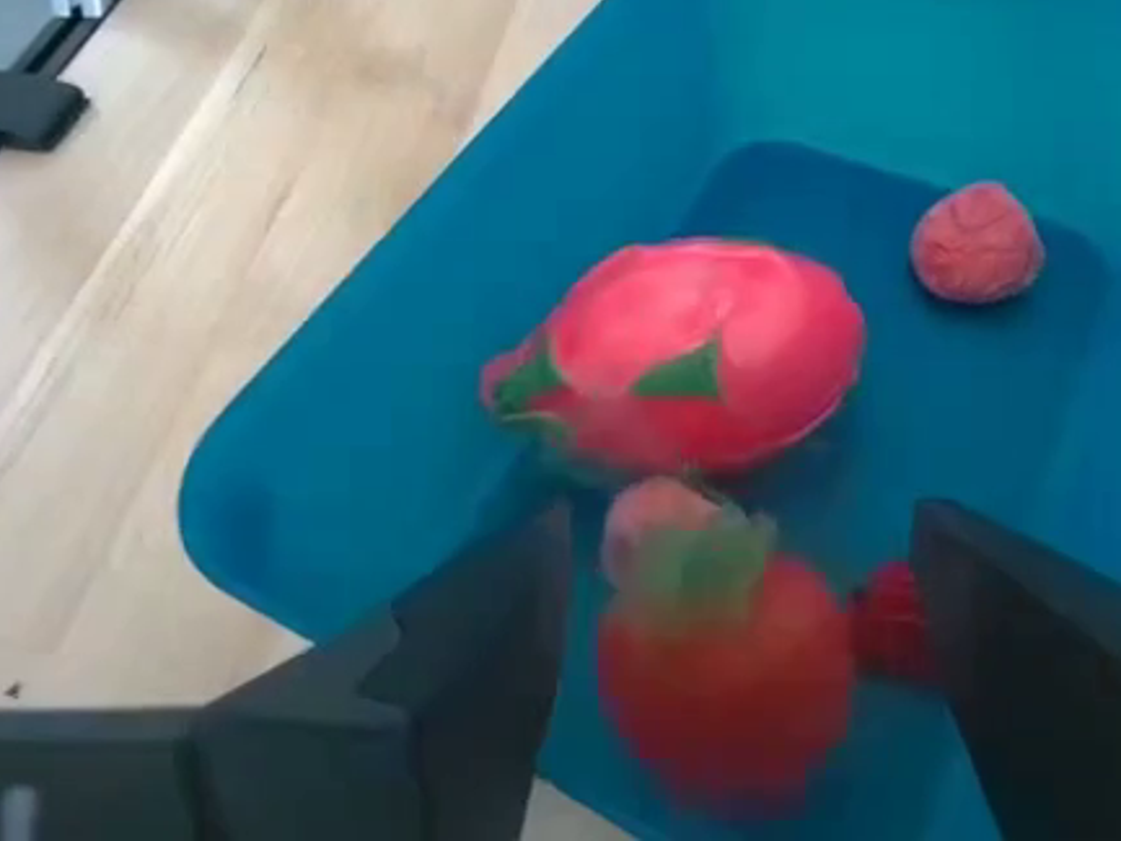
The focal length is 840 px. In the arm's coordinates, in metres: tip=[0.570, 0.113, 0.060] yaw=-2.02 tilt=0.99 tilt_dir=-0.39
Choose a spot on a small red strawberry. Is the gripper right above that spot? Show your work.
Small red strawberry: at (884, 611)
Spot straight below the gripper: (755, 577)
Gap right in the picture: about 0.024 m
Gap up in the picture: about 0.006 m (measured in the arm's xy plane; from this camera angle, the point appears below the landing spot)
Picture right, in the arm's axes = (cos(yaw), sin(yaw)) = (cos(-2.02), sin(-2.02)) = (-0.434, -0.901)
Picture up, in the arm's axes = (-sin(yaw), cos(yaw)) = (0.901, -0.434)
Move = gap right * picture right + gap up * picture up = 0.024 * (-0.434, -0.901) + 0.006 * (0.901, -0.434) = (-0.005, -0.024) m
Goal = tip + move = (0.570, 0.113) + (-0.005, -0.024) = (0.565, 0.089) m
Distance to move = sqrt((-0.005)^2 + (-0.024)^2) = 0.025 m
Lined up (within 0.02 m)? 0.025 >= 0.02, so no
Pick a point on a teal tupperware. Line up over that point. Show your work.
Teal tupperware: at (832, 63)
Spot straight below the gripper: (755, 577)
Gap right in the picture: about 0.028 m
Gap up in the picture: about 0.145 m
Picture right, in the arm's axes = (cos(yaw), sin(yaw)) = (cos(-2.02), sin(-2.02)) = (-0.434, -0.901)
Picture up, in the arm's axes = (-sin(yaw), cos(yaw)) = (0.901, -0.434)
Move = gap right * picture right + gap up * picture up = 0.028 * (-0.434, -0.901) + 0.145 * (0.901, -0.434) = (0.118, -0.088) m
Goal = tip + move = (0.570, 0.113) + (0.118, -0.088) = (0.688, 0.025) m
Distance to move = sqrt(0.118^2 + (-0.088)^2) = 0.147 m
Lined up before the move (within 0.02 m)? 0.147 >= 0.02, so no
